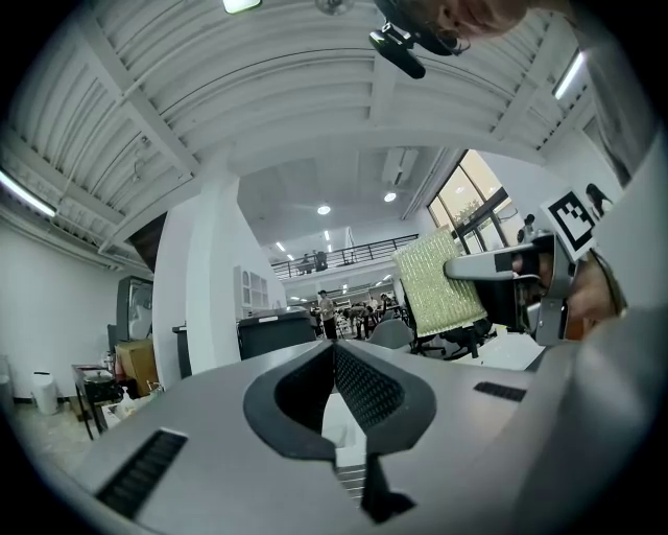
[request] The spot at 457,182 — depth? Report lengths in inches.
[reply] 173.6 inches
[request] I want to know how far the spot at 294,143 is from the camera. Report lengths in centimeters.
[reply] 114.0 centimeters
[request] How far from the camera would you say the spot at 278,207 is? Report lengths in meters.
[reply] 6.007 meters
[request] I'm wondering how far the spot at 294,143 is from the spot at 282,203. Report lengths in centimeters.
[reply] 523.3 centimeters
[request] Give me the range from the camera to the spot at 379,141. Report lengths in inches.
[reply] 50.3 inches
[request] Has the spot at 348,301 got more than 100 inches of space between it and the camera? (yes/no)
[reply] yes
